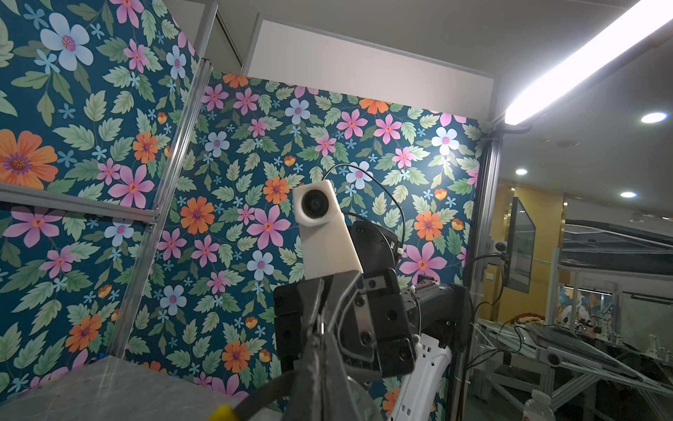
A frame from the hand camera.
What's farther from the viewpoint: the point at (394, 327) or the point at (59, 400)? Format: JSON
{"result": "point at (59, 400)"}
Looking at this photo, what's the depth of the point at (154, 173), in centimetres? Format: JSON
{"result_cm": 75.6}
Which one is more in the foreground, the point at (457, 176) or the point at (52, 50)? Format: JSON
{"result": "point at (52, 50)"}
